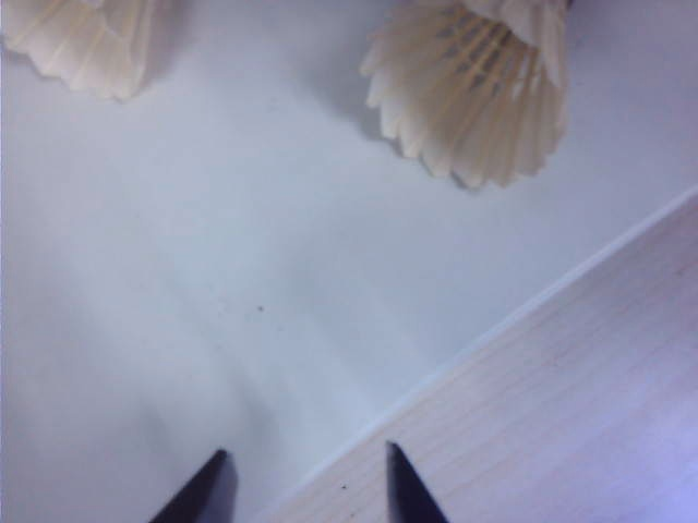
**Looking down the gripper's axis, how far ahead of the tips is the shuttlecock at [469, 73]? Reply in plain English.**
Along where the gripper points, the separation between its tips and the shuttlecock at [469, 73] is 5.0in.

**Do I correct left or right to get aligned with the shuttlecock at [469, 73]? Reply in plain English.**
The shuttlecock at [469, 73] lies to the gripper's right.

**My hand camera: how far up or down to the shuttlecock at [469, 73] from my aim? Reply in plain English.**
In the end effector's frame, the shuttlecock at [469, 73]'s up/down displacement from the approach line is 2.0in up.

